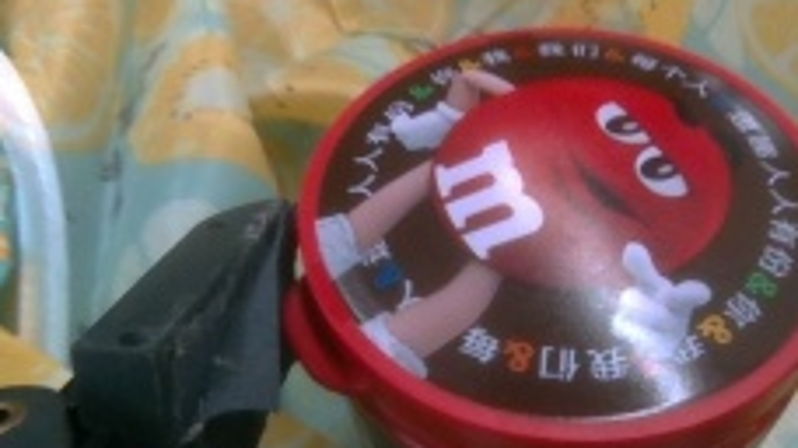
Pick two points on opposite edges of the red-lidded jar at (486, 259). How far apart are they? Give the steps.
Physical size: about 5.7 cm
Edges: (324, 146), (754, 447)
Apparent size = sqrt((754 - 324)^2 + (447 - 146)^2) = 525 px
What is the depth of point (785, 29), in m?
0.147
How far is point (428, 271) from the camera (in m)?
0.078
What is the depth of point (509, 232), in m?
0.080
